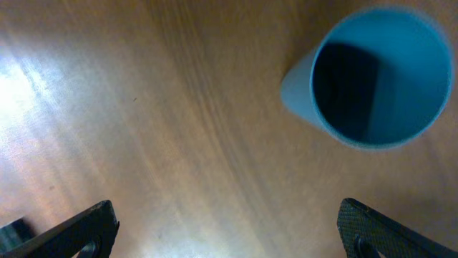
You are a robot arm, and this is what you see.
Could you estimate how far the blue cup is from the camera?
a: 14.1 cm
b: 41.6 cm
c: 71.3 cm
d: 24.2 cm
d
How far left or right of the fingertips is the blue cup?
a: right 14.6 cm
b: left 14.6 cm
a
State the up/down offset of the blue cup from the gripper's pointing line in the tool frame. (Unit: cm)
Up 0.7 cm.
